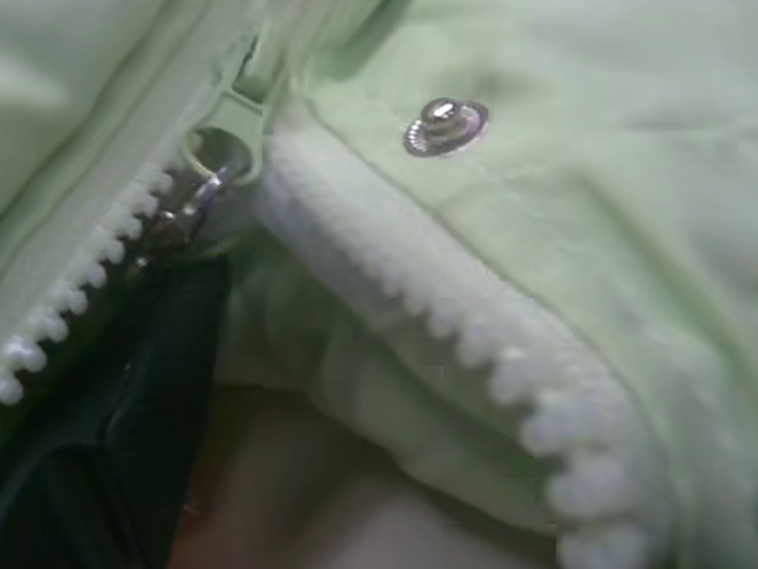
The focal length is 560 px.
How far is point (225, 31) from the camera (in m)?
0.077
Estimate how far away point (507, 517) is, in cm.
7.6
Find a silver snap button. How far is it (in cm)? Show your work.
Pixel: (446, 123)
Edge pixels: (406, 151), (478, 103)
Apparent size = √((478 - 406)² + (151 - 103)²) = 87 px
True size ≈ 1.2 cm
Depth = focal length × true size / apparent size = 560 × 1.2 / 87 = 7.7 cm
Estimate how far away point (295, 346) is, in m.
0.088
